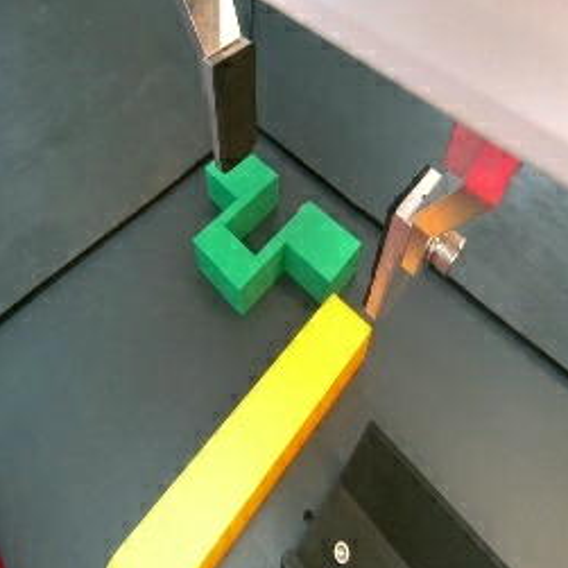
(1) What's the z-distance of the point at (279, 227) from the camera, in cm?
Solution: 35.9 cm
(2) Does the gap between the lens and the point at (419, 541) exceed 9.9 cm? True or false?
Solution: true
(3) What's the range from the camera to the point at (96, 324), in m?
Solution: 0.304 m
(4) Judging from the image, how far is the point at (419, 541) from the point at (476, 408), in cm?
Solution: 10.1 cm
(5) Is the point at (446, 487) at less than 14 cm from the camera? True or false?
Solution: false
